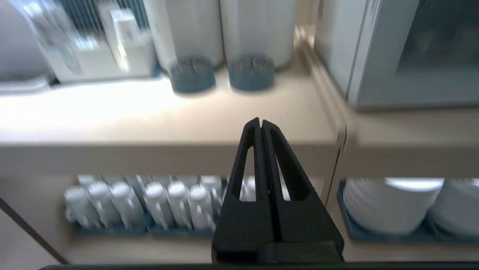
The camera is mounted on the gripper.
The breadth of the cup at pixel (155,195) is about 73 mm.
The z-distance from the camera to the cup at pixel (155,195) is 795 mm.
